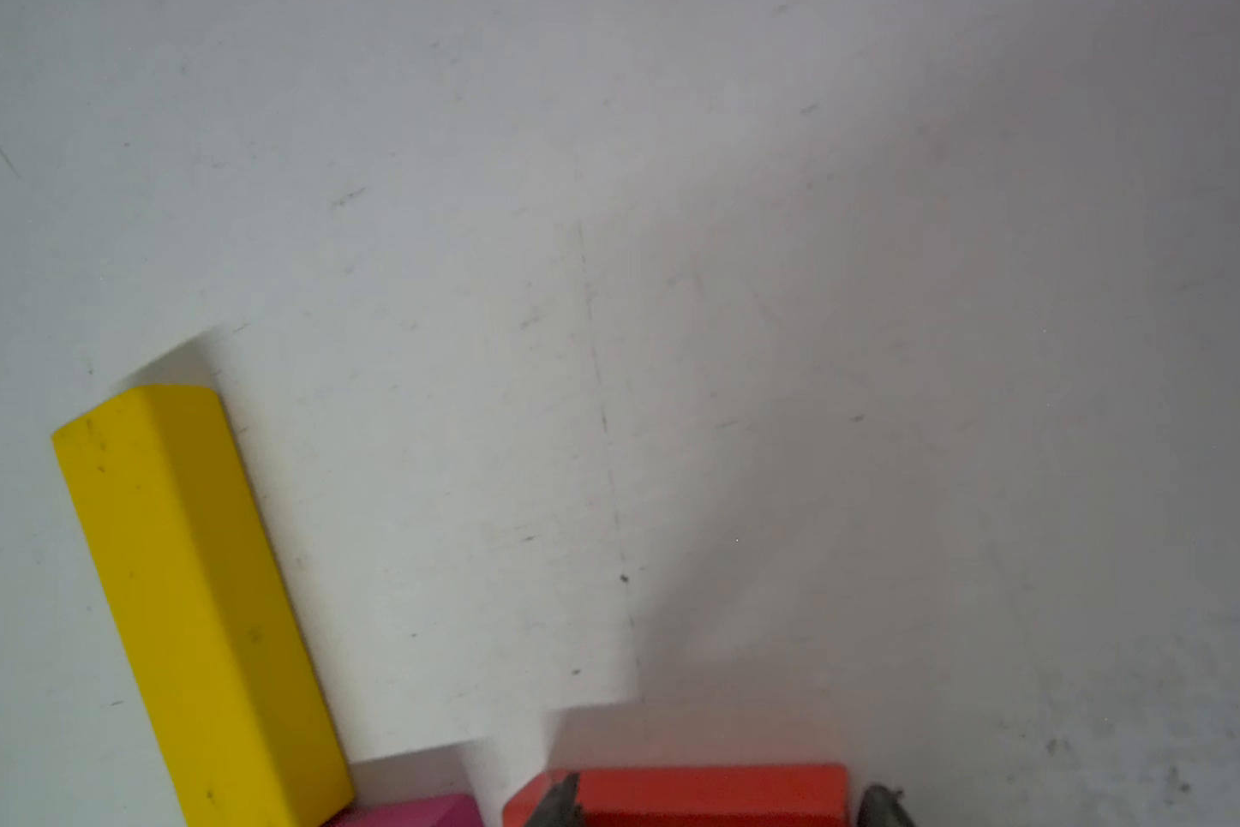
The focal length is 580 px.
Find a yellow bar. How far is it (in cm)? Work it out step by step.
Position in the image: (146, 457)
Opposite edges: (124, 647), (283, 591)
Size in pixels = √((283 - 124)² + (647 - 591)²) = 169 px
Real size ≈ 3.3 cm
Distance from the camera = focal length × real size / size in pixels = 580 × 3.3 / 169 = 11.3 cm
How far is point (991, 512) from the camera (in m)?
0.093
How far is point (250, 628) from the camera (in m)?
0.118
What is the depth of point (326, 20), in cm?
11.0
